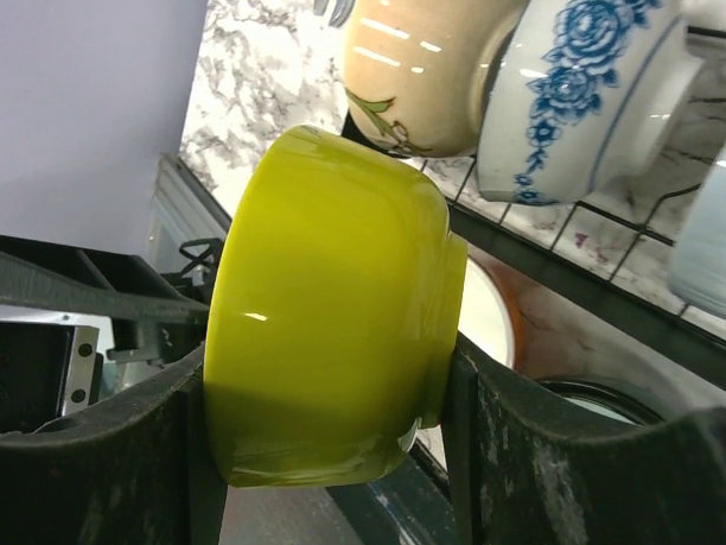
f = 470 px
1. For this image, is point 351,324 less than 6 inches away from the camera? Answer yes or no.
yes
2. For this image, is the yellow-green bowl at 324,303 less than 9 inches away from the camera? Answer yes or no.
yes
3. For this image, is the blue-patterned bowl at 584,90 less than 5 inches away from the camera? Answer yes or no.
no
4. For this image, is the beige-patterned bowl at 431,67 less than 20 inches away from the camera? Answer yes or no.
yes
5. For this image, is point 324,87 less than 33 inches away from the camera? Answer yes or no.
yes
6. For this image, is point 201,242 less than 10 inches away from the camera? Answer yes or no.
no
